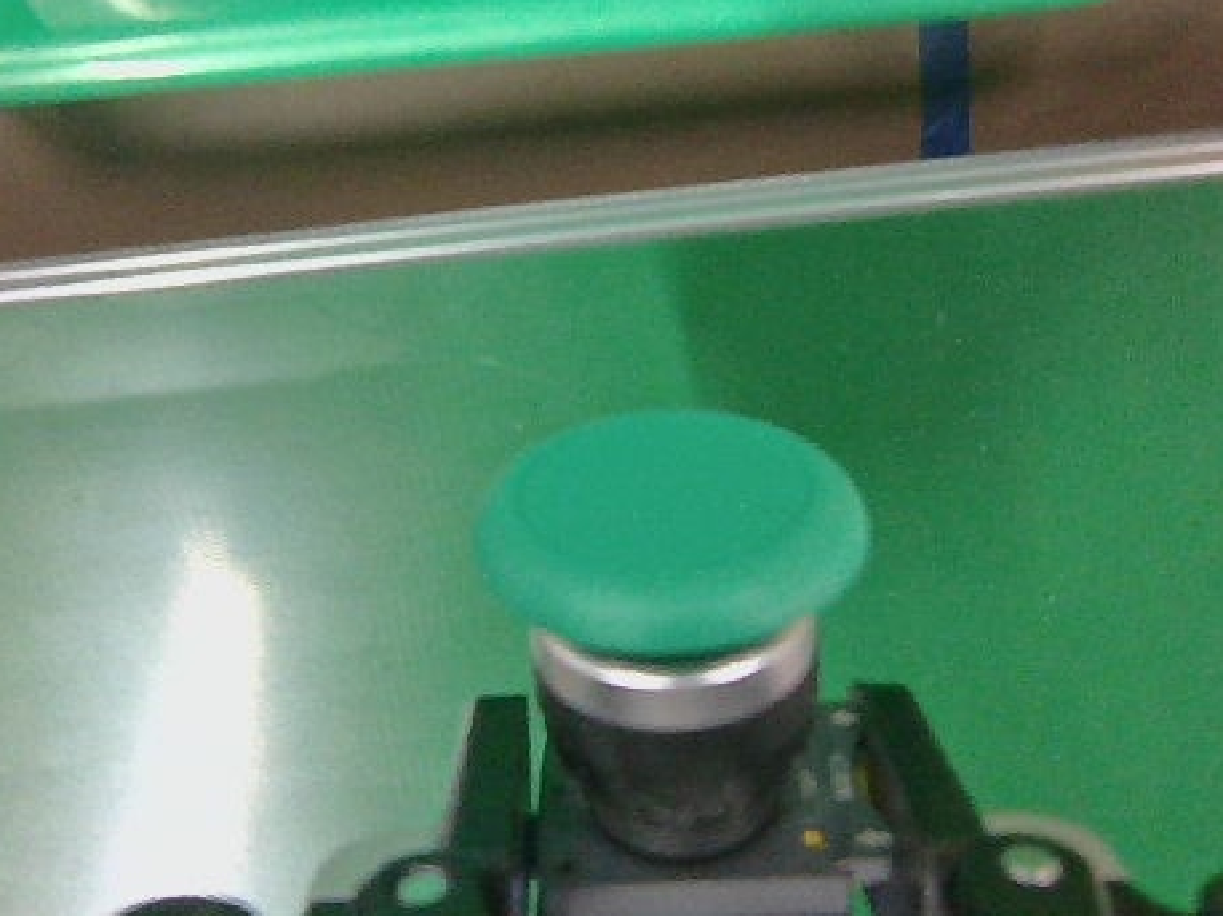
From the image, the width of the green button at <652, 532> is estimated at 0.041 m.
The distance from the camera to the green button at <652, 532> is 0.128 m.
